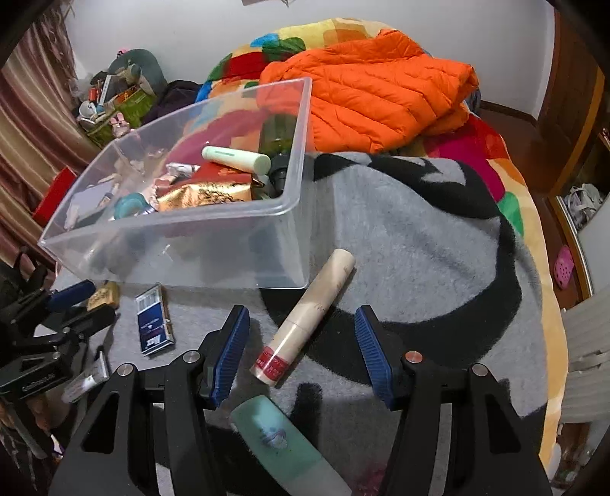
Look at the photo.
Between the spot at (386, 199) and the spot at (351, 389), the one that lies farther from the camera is the spot at (386, 199).
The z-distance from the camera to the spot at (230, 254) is 108 mm.
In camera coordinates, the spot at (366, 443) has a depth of 84 mm.
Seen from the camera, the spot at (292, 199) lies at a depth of 77 mm.
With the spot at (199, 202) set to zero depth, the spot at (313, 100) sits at 256 mm.
